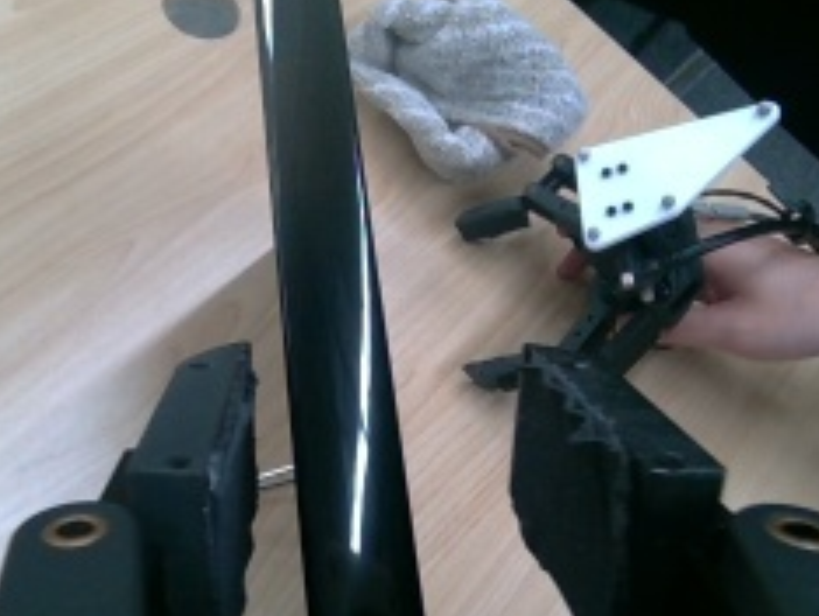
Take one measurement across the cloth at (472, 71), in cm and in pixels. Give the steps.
Real size ≈ 8.6 cm
Edges: (410, 131), (524, 22)
Size in the image = √((524 - 410)² + (131 - 22)²) = 158 px
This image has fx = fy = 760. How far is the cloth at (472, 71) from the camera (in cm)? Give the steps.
Distance from the camera = focal length × real size / size in the image = 760 × 8.6 / 158 = 41.4 cm
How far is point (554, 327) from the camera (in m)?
0.460
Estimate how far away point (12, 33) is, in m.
0.439
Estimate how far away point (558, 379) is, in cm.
10.0
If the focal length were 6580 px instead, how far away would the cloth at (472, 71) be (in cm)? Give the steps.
Distance from the camera = focal length × real size / size in the image = 6580 × 8.6 / 158 = 358.2 cm
